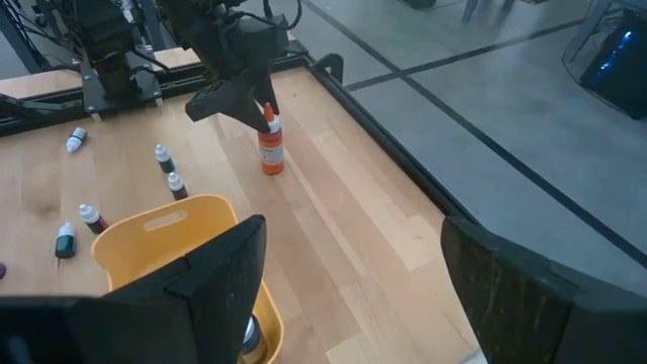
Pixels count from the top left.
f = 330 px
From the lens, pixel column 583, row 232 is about 157 cm away.
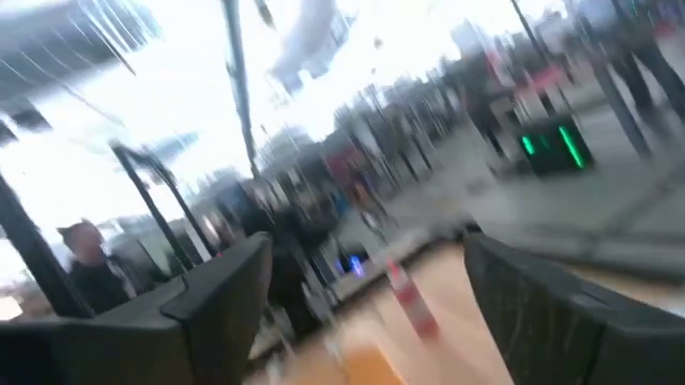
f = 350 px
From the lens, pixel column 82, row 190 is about 288 cm away.
